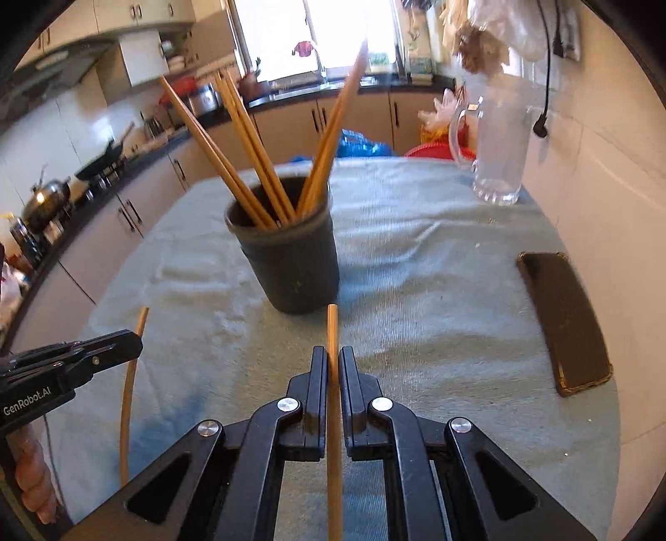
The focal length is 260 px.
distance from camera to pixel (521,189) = 32.1 centimetres
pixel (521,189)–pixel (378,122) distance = 103.1 centimetres
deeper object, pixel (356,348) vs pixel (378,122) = Pixel (378,122)
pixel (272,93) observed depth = 142.0 centimetres
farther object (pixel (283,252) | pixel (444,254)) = Pixel (444,254)
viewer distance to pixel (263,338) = 22.3 centimetres
